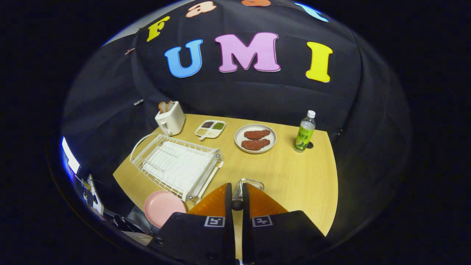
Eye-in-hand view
1. What distance is the white dish rack from the camera at?
47.8 cm.
2. Is it the small divided tray or the pink plate that's farther from the camera?
The small divided tray.
3. what depth is the green bottle at
41.9 cm.
4. Which one is more distant from the lens: the white toaster or the wooden table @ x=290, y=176?
The white toaster.
5. Measure the width of the small divided tray from the image.
17.4 cm.
